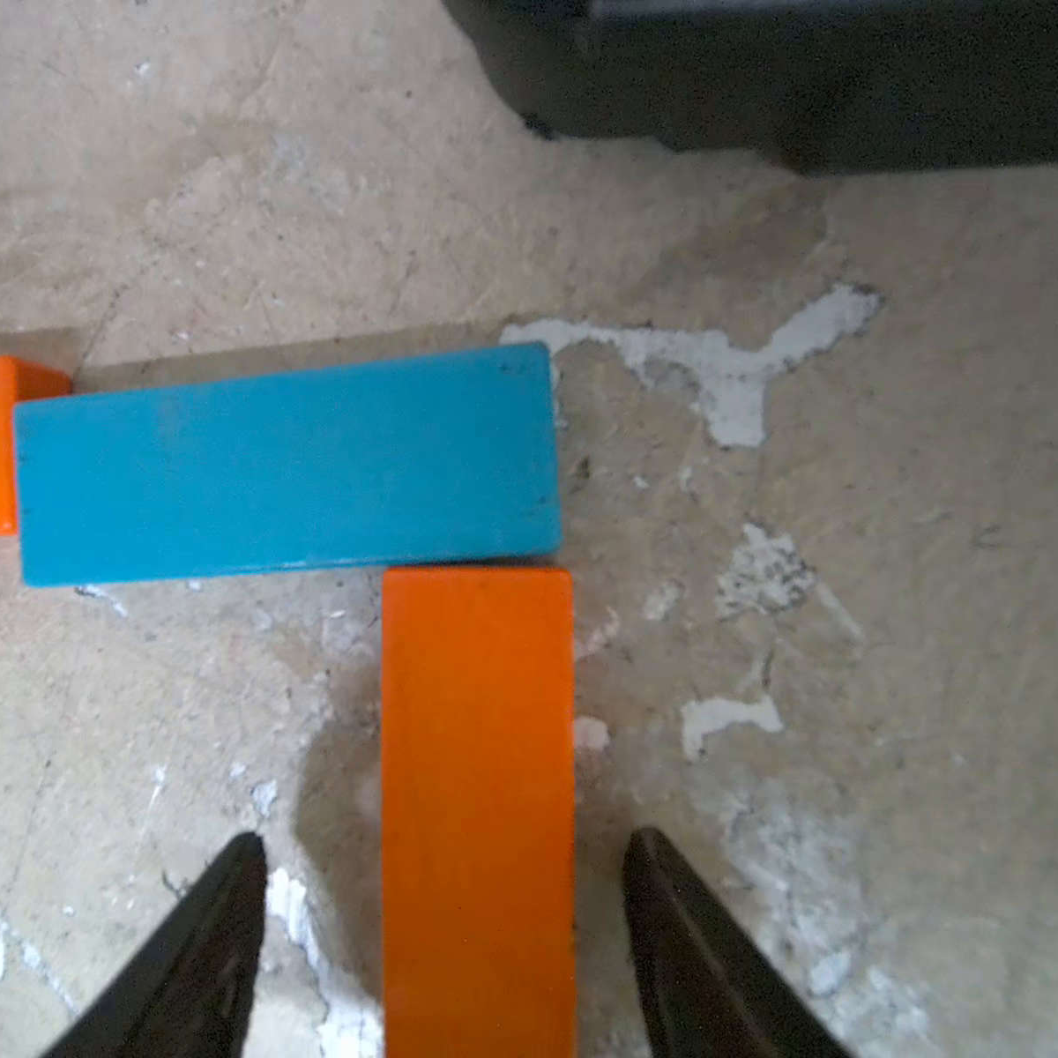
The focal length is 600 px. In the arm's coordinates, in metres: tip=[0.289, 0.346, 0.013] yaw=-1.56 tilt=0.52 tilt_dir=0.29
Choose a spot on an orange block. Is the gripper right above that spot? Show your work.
Orange block: at (479, 784)
Going straight down, the gripper lands at: (445, 867)
Error right in the image ≈ 0.006 m
Error up in the image ≈ 0.015 m
Image right, in the arm's axes = (cos(yaw), sin(yaw)) = (cos(-1.56), sin(-1.56)) = (0.011, -1.000)
Image up, in the arm's axes = (-sin(yaw), cos(yaw)) = (1.000, 0.011)
Move = error right · image right + error up · image up = 0.006 · (0.011, -1.000) + 0.015 · (1.000, 0.011) = (0.015, -0.006) m
New position = tip + move = (0.289, 0.346) + (0.015, -0.006) = (0.304, 0.340) m
Distance to move = √(0.015² + (-0.006)²) = 0.016 m
Lined up (within 0.02 m)? 0.016 < 0.02, so yes
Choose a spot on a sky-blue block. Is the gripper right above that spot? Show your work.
Sky-blue block: at (397, 460)
Going straight down, the gripper lands at: (445, 867)
Error right in the image ≈ -0.006 m
Error up in the image ≈ 0.060 m
Image right, in the arm's axes = (cos(yaw), sin(yaw)) = (cos(-1.56), sin(-1.56)) = (0.011, -1.000)
Image up, in the arm's axes = (-sin(yaw), cos(yaw)) = (1.000, 0.011)
Move = error right · image right + error up · image up = -0.006 · (0.011, -1.000) + 0.060 · (1.000, 0.011) = (0.060, 0.007) m
New position = tip + move = (0.289, 0.346) + (0.060, 0.007) = (0.349, 0.353) m
Distance to move = √(0.060² + 0.007²) = 0.060 m
Lined up (within 0.02 m)? 0.060 ≥ 0.02, so no
